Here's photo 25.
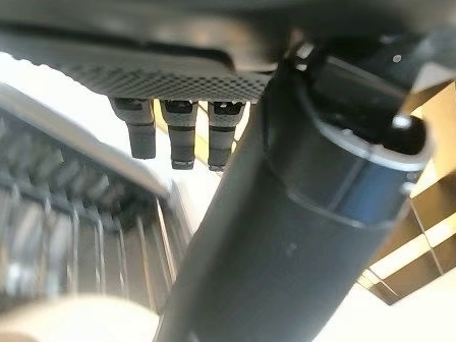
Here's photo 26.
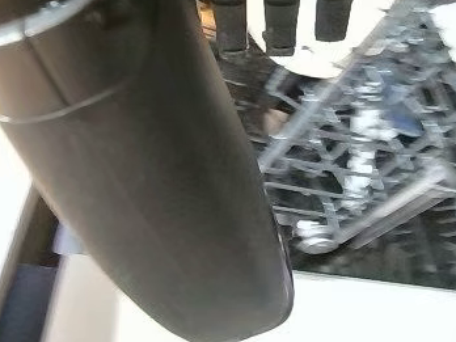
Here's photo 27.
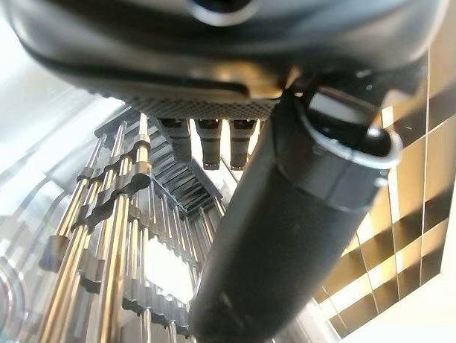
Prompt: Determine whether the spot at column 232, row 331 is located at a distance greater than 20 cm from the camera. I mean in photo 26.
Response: no

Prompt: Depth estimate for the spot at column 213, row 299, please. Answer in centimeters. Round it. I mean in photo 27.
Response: 7

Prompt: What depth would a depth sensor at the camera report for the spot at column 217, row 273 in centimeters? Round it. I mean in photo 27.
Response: 7

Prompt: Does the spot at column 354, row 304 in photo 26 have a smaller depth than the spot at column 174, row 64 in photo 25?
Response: no

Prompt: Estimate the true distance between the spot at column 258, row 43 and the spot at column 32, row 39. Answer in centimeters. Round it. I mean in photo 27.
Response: 5

